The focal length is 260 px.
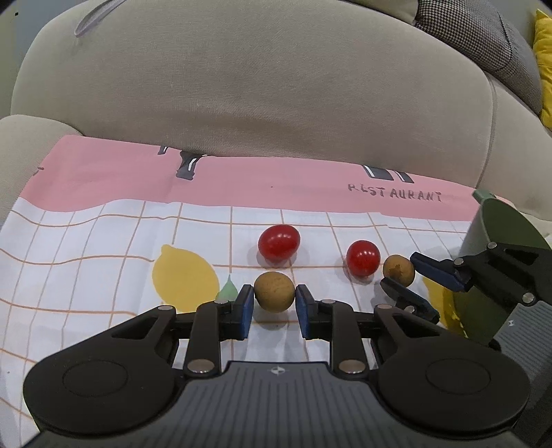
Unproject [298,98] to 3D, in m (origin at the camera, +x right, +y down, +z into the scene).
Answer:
(0.029, -0.180, 0.322)

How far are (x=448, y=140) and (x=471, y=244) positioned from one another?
29.9 centimetres

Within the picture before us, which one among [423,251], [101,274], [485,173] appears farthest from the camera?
[485,173]

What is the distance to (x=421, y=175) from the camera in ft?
1.30

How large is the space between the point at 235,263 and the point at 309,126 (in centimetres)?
23.6

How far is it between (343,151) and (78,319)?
1.244 ft

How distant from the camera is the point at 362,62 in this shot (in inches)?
12.06

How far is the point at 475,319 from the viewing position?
6.14 inches

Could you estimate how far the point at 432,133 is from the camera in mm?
363

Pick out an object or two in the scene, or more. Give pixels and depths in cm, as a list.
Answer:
- sofa (276, 103): 32.2 cm
- checked cloth (86, 248): 18.1 cm
- green container (497, 234): 21.8 cm

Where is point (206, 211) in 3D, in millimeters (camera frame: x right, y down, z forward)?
(-66, -17, 237)

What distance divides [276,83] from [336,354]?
1.110 feet

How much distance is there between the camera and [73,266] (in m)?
0.17

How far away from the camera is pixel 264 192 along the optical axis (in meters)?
0.27

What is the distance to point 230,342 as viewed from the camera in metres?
0.15

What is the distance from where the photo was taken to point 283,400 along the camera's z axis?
5.0cm

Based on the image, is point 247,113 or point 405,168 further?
point 405,168

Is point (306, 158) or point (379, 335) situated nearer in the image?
point (379, 335)
